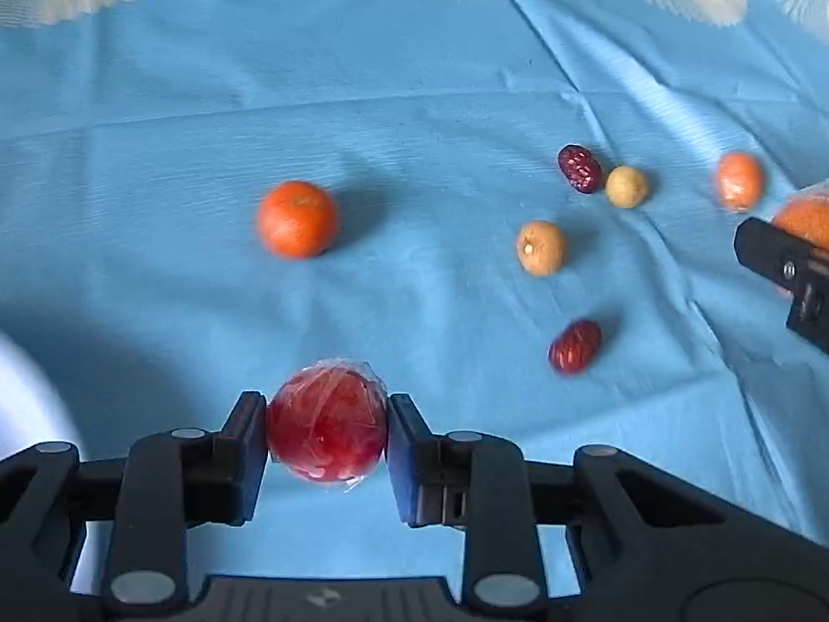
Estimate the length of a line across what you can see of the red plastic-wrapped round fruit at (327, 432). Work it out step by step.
True size ~ 2.9 cm
Edges: (327, 360), (327, 485)
Apparent size = 485 - 360 = 125 px
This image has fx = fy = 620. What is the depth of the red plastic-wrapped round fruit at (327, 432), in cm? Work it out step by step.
Distance = focal length * true size / apparent size = 620 * 2.9 / 125 = 14.4 cm
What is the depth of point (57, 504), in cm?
7.8
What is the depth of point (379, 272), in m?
0.30
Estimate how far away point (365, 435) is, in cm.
13.2
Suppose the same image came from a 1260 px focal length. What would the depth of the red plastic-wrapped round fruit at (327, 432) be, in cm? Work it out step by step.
Distance = focal length * true size / apparent size = 1260 * 2.9 / 125 = 29.2 cm
